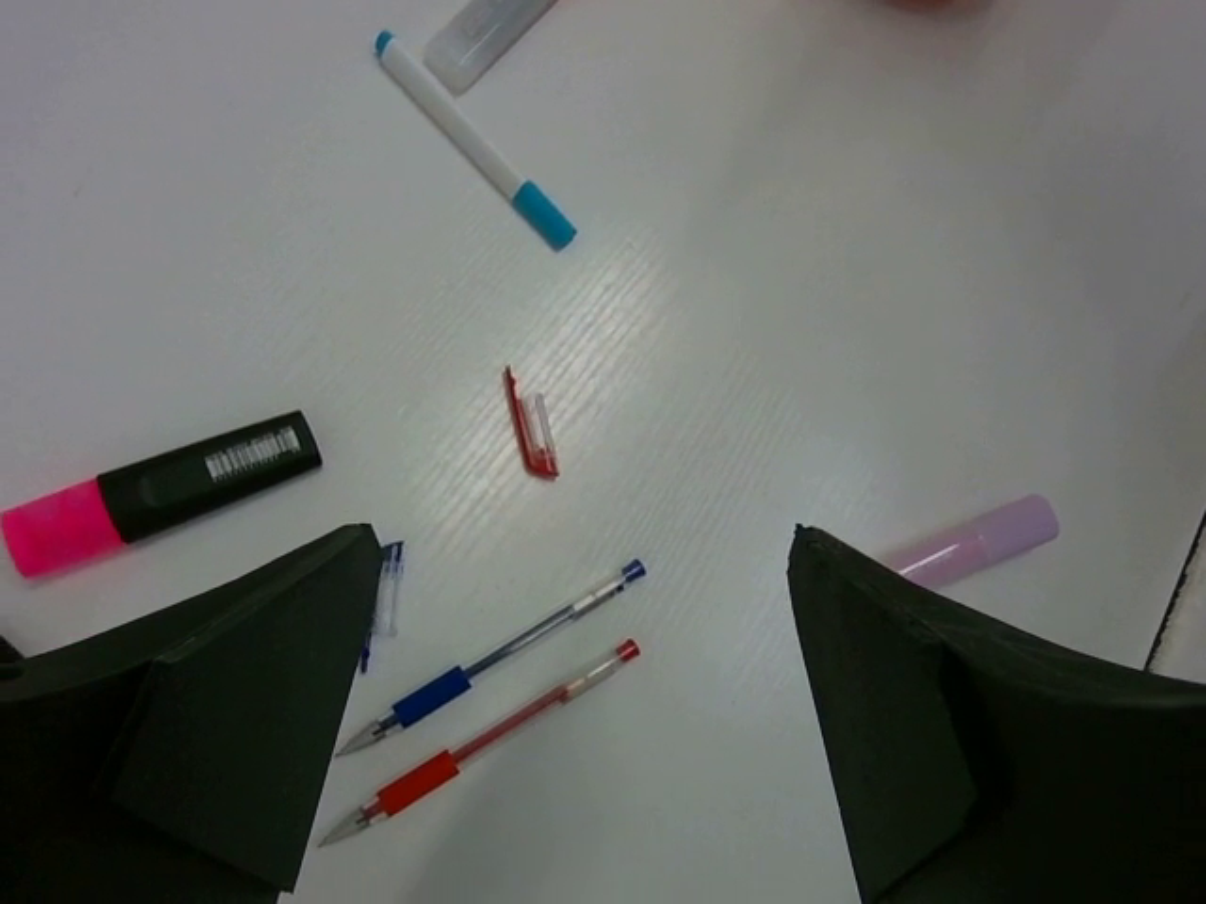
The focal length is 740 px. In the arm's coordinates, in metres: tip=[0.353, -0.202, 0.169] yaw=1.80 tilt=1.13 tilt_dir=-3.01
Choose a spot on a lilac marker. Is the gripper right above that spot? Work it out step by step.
Lilac marker: at (1007, 532)
Spot straight below the gripper: (516, 592)
Offset right in the picture ≈ 0.242 m
Offset up in the picture ≈ 0.031 m
Picture right, in the arm's axes = (cos(yaw), sin(yaw)) = (cos(1.80), sin(1.80)) = (-0.227, 0.974)
Picture up, in the arm's axes = (-sin(yaw), cos(yaw)) = (-0.974, -0.227)
Move = offset right × picture right + offset up × picture up = 0.242 × (-0.227, 0.974) + 0.031 × (-0.974, -0.227) = (-0.085, 0.229) m
Target = tip + move = (0.353, -0.202) + (-0.085, 0.229) = (0.268, 0.027) m
Length of the move = √((-0.085)² + 0.229²) = 0.244 m
Lined up (within 0.02 m)? 0.244 ≥ 0.02, so no
